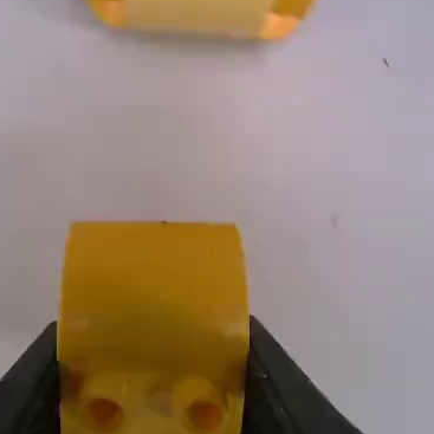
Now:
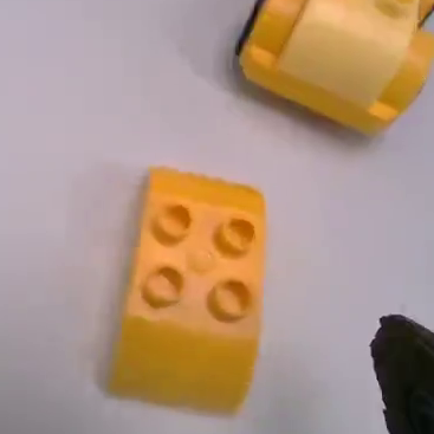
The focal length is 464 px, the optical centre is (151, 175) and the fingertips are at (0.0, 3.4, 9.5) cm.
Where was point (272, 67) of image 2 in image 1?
[124, 9]
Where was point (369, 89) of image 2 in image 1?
[255, 8]
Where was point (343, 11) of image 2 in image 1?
out of view
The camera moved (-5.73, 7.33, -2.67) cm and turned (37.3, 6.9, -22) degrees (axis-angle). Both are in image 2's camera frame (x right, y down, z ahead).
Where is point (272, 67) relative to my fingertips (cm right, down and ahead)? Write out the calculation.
Same point in image 1: (124, 9)
Lens distortion: small
Corrected for the turn = (124, 9) rotated by (-37.3, -6.9, 22) degrees = (73, 306)
Disparity in y = 306 - 67 = 239 px
Pixels from centre = 306 - 175 = 131 px
Depth = (focal length · move down - pixels from centre · move ahead) / disparity = (464 · 7.33 - 131 · (-2.67)) / 239 = (3401.12 - (-349.77)) / 239 = 3750.89 / 239 = 15.7 cm
Right of the camera = (x - centre x) · depth / focal length = (272 - 151) · 15.7 / 464 = 4.1 cm
Down from the camera = (y - centre y) · depth / focal length = (67 - 175) · 15.7 / 464 = -3.7 cm
Offset = (right, down, depth) - fingertips = (4.1, -3.7, 15.7) - (0.0, 3.4, 9.5) = (4.1, -7.1, 6.2) cm
If I closed now, would that point be between the fingertips? no
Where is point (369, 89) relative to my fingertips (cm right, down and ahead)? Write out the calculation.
Same point in image 1: (255, 8)
Lens distortion: small
Corrected for the turn = (255, 8) rotated by (-37.3, -6.9, 22) degrees = (193, 355)
Disparity in y = 355 - 89 = 266 px
Pixels from centre = 355 - 175 = 180 px
Depth = (focal length · move down - pixels from centre · move ahead) / disparity = (464 · 7.33 - 180 · (-2.67)) / 266 = (3401.12 - (-480.6)) / 266 = 3881.72 / 266 = 14.6 cm
Right of the camera = (x - centre x) · depth / focal length = (369 - 151) · 14.6 / 464 = 6.9 cm
Down from the camera = (y - centre y) · depth / focal length = (89 - 175) · 14.6 / 464 = -2.7 cm
Offset = (right, down, depth) - fingertips = (6.9, -2.7, 14.6) - (0.0, 3.4, 9.5) = (6.9, -6.1, 5.1) cm
If I closed now, would that point be between the fingertips? no
